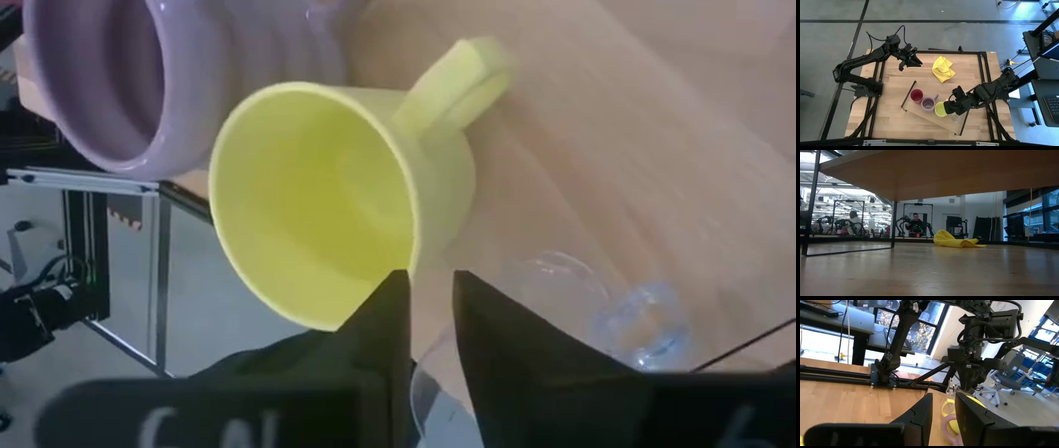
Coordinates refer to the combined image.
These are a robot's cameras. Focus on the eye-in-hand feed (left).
[request] How much should the hand move up or down, in its own frame, to line up with the handle at x=457, y=78? Round it.
[reply] Up by 0.05 m.
[request] The tumbler at x=597, y=312 within 0.27 m of the fingers' ends? Yes or no?
[reply] Yes.
[request] the 3d offset from hand to the yellow-green mug at x=323, y=187 in hand frame
Round it.
[reply] Left by 0.04 m; up by 0.00 m; forward by 0.09 m.
[request] How far off is the purple mug at x=113, y=75 from the hand's fingertips? Round it.
[reply] About 0.16 m.
[request] How far should the end effector advance along its axis to be level with the handle at x=457, y=78? Round it.
[reply] About 0.03 m.
